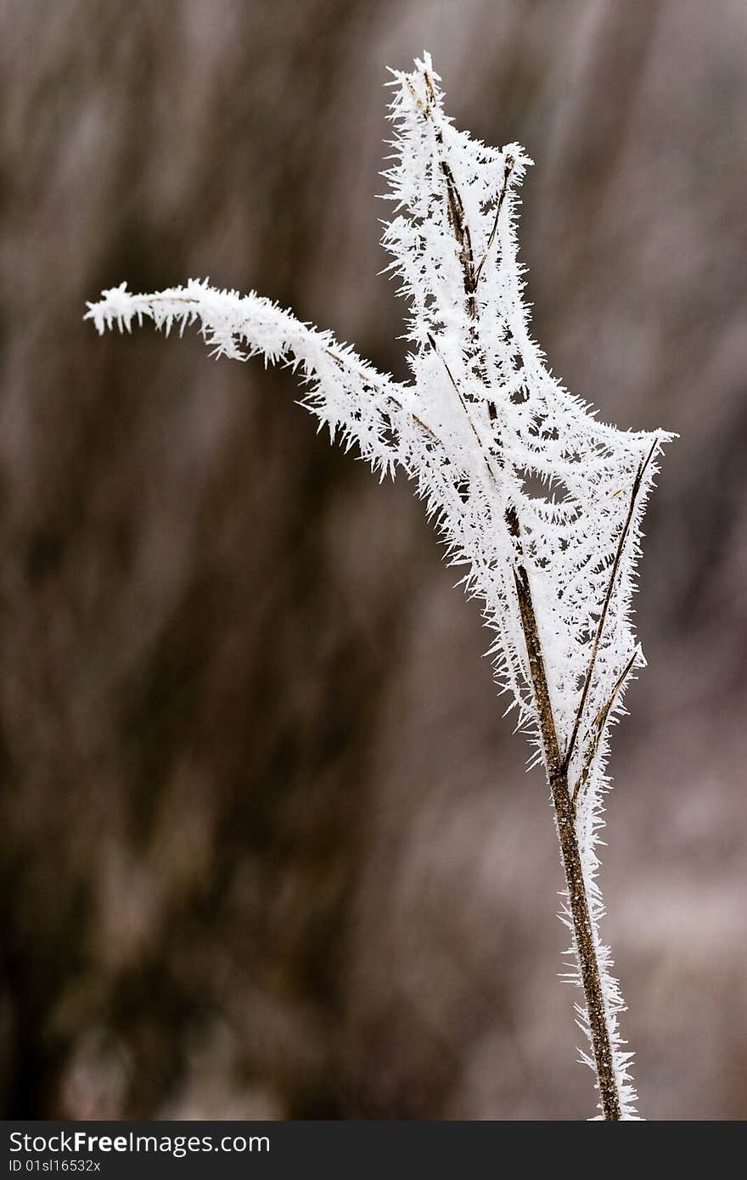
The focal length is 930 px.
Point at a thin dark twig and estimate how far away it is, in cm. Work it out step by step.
Position in the image: (608, 603)
Opposite edges: (565, 766), (655, 438)
Apparent size = √((655 - 565)² + (766 - 438)²) = 340 px
Real size ≈ 3.8 cm
Distance = focal length · real size / apparent size = 930 · 3.8 / 340 = 10.4 cm
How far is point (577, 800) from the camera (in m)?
0.102
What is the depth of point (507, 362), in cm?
10.1
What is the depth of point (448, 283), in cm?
10.0
